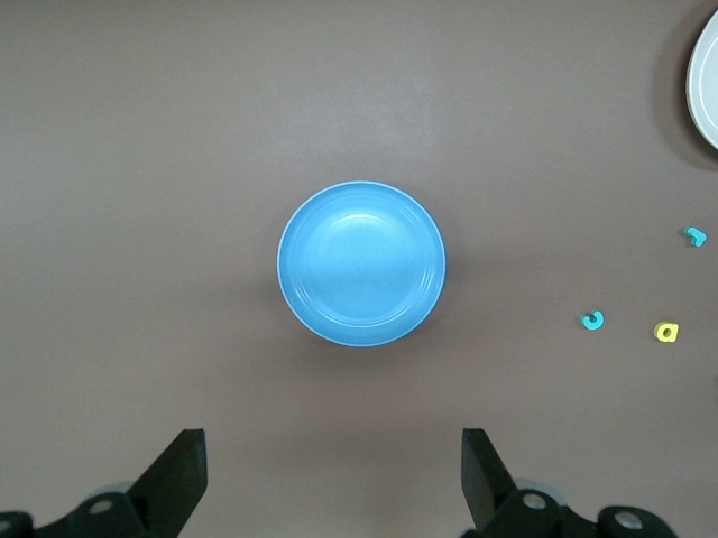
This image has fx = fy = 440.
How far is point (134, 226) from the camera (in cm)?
52.3
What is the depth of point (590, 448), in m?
0.576
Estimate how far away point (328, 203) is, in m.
0.506
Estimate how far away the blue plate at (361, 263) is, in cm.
51.3
